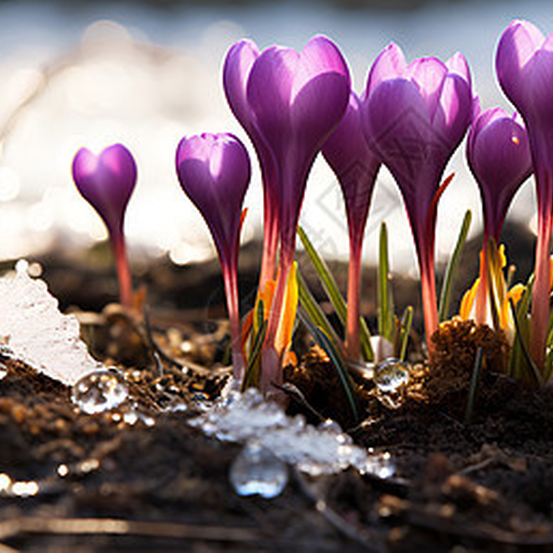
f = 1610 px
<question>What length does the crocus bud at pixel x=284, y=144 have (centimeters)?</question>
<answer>~9.6 cm</answer>
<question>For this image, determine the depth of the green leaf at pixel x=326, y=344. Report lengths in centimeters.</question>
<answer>~48.8 cm</answer>
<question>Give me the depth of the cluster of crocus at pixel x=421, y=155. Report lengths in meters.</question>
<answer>~0.478 m</answer>
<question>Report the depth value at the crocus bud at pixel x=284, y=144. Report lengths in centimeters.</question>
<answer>~46.8 cm</answer>
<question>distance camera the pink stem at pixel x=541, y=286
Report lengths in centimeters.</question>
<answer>~48.0 cm</answer>
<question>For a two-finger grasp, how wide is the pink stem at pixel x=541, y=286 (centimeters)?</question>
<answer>~0.4 cm</answer>
